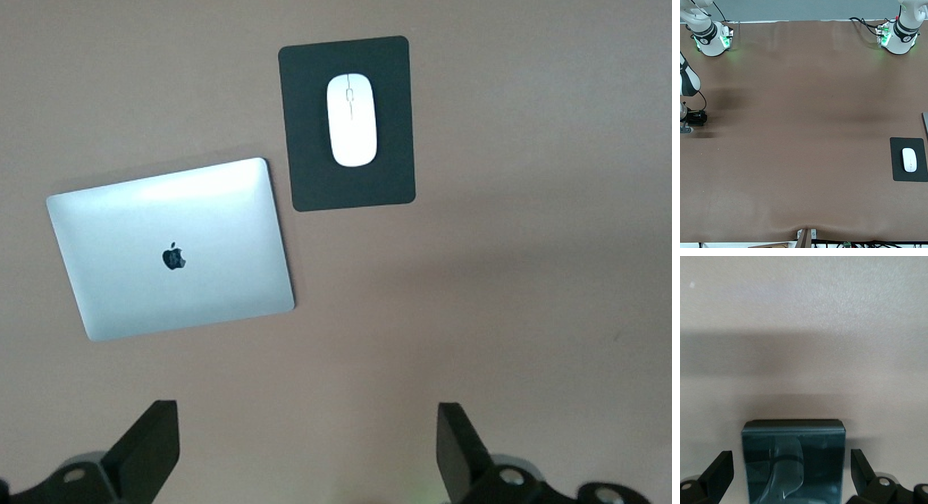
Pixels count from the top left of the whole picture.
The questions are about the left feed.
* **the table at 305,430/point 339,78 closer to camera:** point 339,78
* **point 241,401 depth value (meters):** 0.650
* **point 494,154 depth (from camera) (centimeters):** 57.8
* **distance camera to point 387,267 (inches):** 24.0
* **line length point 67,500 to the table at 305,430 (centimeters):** 60.4
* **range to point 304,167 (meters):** 0.583
